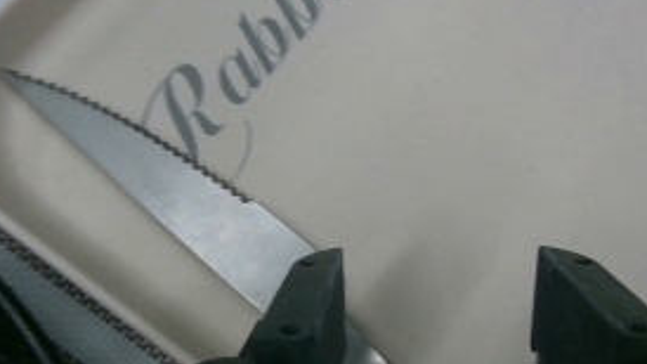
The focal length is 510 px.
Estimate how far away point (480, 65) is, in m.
0.147
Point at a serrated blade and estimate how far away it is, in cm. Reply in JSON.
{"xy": [242, 239], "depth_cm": 13.3}
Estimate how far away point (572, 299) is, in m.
0.086
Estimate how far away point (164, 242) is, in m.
0.133
